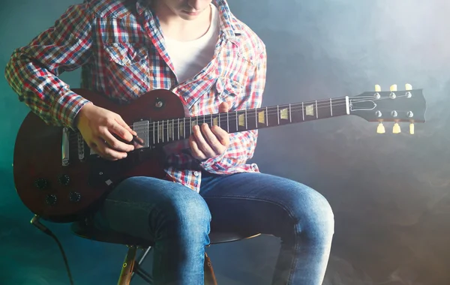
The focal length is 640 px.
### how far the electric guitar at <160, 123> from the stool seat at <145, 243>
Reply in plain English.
Looks like 0.3 meters.

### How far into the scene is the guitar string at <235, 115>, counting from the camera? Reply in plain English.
I'd say 1.4 meters.

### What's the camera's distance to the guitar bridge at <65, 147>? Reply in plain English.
1.6 meters, roughly.

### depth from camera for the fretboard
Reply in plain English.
1.4 meters or so.

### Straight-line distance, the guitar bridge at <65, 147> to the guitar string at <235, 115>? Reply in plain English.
Straight line: 0.4 meters.

